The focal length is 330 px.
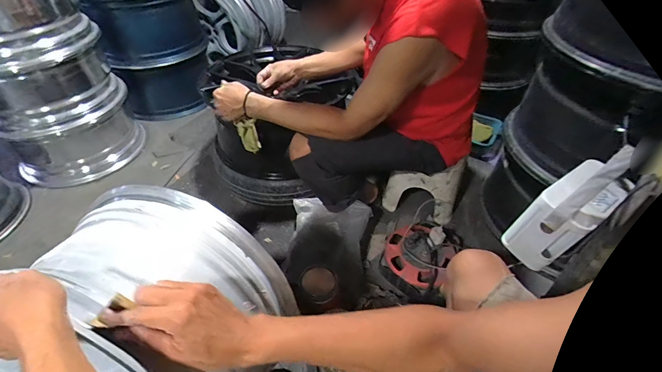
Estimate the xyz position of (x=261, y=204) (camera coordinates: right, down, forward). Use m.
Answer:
(-0.234, 0.062, 1.132)

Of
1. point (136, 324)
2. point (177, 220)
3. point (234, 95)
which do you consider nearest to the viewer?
point (136, 324)

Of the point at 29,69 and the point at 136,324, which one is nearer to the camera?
the point at 136,324

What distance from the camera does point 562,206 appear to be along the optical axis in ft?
1.899

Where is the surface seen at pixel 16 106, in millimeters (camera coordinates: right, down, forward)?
(-1035, -260, 1102)

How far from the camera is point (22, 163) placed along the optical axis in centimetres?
123.9

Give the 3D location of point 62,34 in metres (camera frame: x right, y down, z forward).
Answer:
(-0.871, -0.494, 1.087)

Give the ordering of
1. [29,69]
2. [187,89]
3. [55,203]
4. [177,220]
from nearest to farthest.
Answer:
[177,220] → [29,69] → [55,203] → [187,89]

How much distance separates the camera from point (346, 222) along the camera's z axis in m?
1.015

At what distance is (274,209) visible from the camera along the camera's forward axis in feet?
3.704

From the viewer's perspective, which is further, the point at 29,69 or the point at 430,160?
the point at 29,69

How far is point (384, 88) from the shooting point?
700mm

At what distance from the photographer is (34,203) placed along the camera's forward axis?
4.069 ft

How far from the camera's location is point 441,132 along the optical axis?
850 mm

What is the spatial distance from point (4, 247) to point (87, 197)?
31.0 centimetres

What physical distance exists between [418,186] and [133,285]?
0.824 m

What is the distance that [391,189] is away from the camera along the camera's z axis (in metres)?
1.098

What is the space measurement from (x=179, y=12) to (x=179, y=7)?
0.019 meters

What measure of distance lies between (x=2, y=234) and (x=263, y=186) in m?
0.926

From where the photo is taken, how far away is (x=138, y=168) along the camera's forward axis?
134.8 cm

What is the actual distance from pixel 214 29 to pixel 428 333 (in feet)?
5.709

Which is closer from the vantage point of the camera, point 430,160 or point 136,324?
point 136,324

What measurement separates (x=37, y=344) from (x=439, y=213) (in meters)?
1.012
